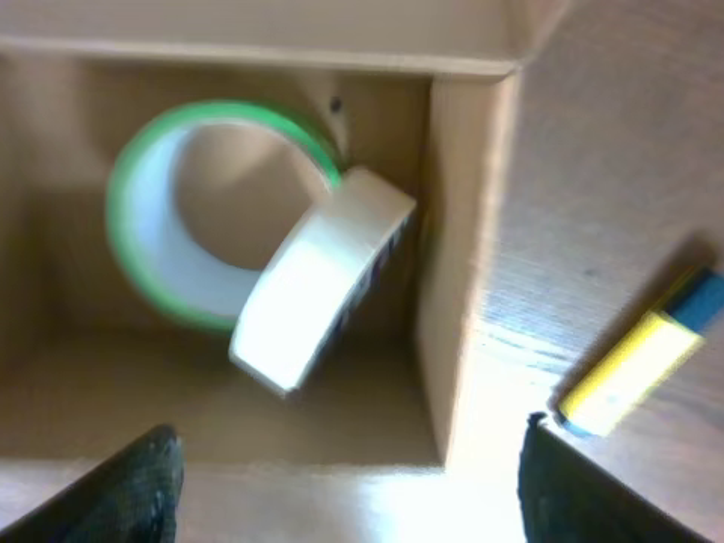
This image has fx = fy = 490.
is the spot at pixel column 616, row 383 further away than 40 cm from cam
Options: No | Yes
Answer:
No
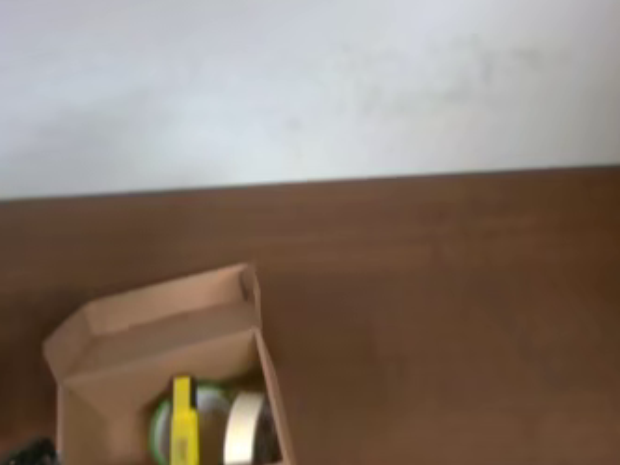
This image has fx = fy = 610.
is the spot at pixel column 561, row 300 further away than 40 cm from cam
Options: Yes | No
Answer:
Yes
